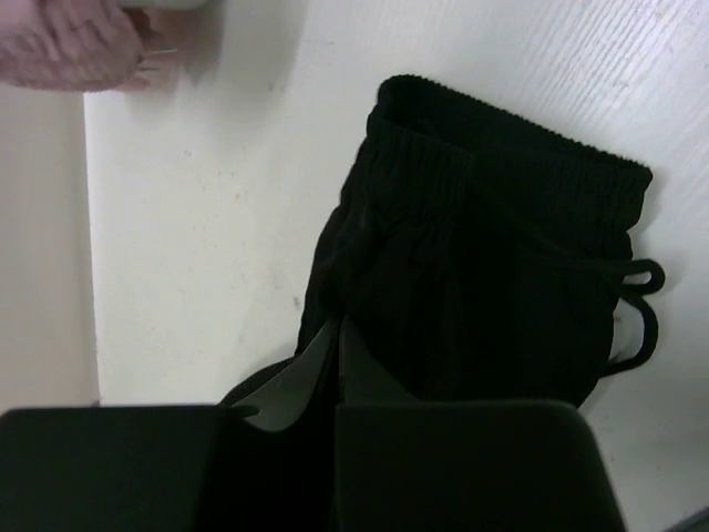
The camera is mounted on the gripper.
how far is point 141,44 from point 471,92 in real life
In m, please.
0.197

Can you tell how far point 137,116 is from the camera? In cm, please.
46.8

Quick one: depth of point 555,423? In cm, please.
3.2

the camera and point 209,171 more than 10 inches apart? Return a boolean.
true

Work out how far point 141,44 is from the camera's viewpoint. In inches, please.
10.2

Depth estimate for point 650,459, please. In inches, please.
8.5

